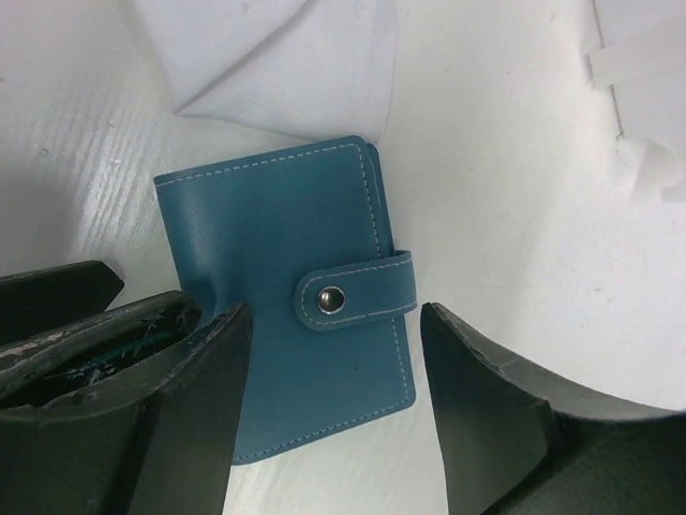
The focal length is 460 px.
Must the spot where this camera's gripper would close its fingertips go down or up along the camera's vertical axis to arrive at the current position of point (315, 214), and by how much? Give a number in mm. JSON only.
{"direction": "up", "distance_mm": 32}

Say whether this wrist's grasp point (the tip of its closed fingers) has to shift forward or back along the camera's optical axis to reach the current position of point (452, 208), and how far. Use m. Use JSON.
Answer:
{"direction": "forward", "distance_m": 0.037}

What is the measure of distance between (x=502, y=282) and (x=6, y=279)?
0.576 ft

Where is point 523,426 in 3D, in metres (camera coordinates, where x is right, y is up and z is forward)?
(0.027, -0.025, 0.068)

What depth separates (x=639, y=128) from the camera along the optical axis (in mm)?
187

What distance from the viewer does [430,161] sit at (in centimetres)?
18.2

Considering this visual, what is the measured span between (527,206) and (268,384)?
4.98 inches

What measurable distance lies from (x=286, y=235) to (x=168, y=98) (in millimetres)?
63

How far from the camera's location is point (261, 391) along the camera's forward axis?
0.525 ft

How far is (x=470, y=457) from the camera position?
0.096 meters

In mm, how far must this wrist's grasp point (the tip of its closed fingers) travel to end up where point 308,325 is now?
12

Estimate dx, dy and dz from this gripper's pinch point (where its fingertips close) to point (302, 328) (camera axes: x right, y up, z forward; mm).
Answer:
(-11, -7, 9)

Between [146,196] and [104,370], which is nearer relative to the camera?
[104,370]

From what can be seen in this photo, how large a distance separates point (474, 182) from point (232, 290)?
0.104 metres

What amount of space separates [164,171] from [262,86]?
0.147 feet

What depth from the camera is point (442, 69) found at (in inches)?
7.00

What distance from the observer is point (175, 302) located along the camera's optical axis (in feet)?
0.433

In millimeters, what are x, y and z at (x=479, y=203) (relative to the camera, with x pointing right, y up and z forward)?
(56, 22, 188)

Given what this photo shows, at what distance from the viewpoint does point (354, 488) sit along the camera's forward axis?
192 millimetres

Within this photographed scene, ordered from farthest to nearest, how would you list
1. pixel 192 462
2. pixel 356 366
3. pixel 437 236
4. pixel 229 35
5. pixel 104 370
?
1. pixel 437 236
2. pixel 356 366
3. pixel 229 35
4. pixel 104 370
5. pixel 192 462

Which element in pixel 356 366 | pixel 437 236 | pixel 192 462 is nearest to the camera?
pixel 192 462

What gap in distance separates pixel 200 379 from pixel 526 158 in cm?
15.6

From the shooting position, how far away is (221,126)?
16.3cm

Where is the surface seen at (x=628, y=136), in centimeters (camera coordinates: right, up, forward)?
(12.1, 5.1, 19.6)

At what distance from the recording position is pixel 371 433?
0.627 ft

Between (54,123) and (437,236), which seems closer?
(54,123)

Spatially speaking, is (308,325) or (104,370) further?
(308,325)
